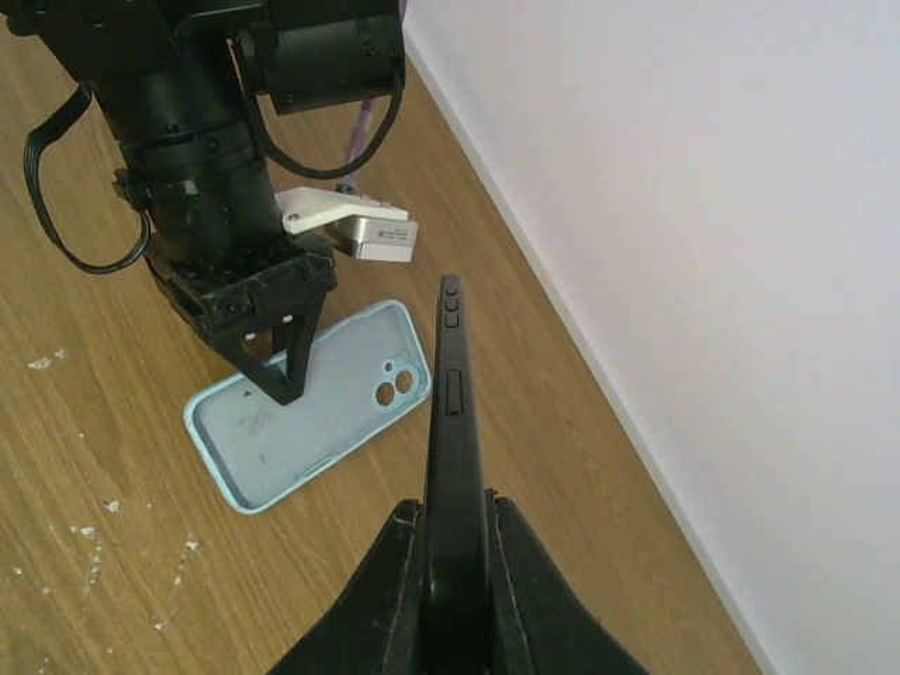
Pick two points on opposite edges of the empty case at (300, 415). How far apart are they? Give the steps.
Physical size ≈ 16.0 cm
Edge pixels: (205, 464), (422, 355)
Size in pixels = √((422 − 205)² + (464 − 355)²) = 243 px
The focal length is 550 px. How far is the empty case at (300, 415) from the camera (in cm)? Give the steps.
Depth = focal length × physical size / size in pixels = 550 × 16.0 / 243 = 36.2 cm
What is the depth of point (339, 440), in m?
0.355
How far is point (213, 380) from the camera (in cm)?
33.0
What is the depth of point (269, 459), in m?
0.326
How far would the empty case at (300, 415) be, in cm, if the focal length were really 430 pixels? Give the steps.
Depth = focal length × physical size / size in pixels = 430 × 16.0 / 243 = 28.3 cm
